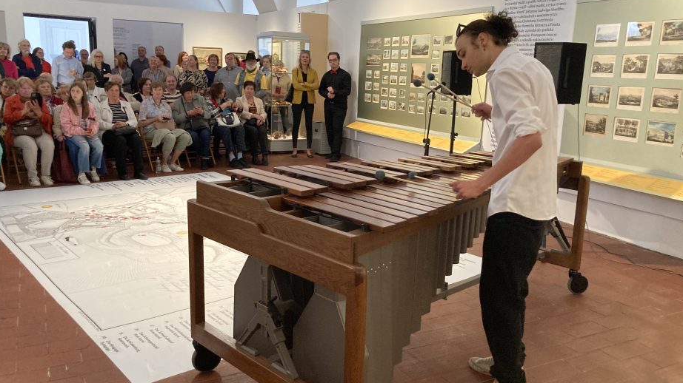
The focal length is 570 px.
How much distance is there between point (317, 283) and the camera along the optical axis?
7.42 ft

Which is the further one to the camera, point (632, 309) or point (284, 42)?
point (284, 42)

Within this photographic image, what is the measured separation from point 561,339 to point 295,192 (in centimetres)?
211

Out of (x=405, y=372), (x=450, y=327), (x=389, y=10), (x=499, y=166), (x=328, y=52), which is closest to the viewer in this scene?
(x=499, y=166)

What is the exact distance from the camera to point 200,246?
2.93 m

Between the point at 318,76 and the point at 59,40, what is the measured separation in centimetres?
618

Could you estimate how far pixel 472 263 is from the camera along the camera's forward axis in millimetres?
4959

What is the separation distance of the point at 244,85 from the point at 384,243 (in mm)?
8019

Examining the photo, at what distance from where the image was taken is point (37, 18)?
12140 millimetres

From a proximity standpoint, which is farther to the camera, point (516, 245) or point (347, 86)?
point (347, 86)

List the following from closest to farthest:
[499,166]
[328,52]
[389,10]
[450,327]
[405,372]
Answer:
[499,166], [405,372], [450,327], [389,10], [328,52]

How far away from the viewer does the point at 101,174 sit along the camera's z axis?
25.9ft

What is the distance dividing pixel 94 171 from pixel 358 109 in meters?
4.76

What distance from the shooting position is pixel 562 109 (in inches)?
254

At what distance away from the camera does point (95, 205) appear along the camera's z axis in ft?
20.9

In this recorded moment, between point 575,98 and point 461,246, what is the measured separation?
3.12m

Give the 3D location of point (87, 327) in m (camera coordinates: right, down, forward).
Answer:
(-1.57, 0.84, 3.46)

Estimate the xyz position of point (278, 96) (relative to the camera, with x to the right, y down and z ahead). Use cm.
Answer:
(-116, -177, 1049)

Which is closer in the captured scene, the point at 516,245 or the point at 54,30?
the point at 516,245

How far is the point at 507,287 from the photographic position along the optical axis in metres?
2.58

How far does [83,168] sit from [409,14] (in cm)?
535

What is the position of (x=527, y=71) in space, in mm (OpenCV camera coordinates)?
(775, -503, 2369)

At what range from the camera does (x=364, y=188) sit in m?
2.86
